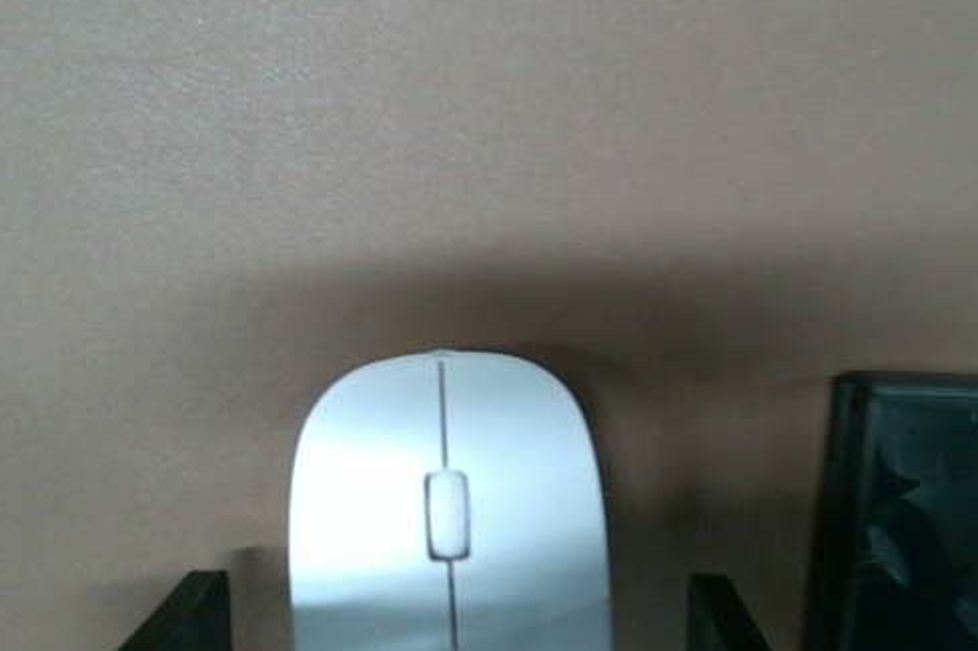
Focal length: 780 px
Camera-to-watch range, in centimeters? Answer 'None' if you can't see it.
None
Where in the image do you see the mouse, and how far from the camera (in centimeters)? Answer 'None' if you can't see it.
(x=447, y=553), 13.5 centimeters
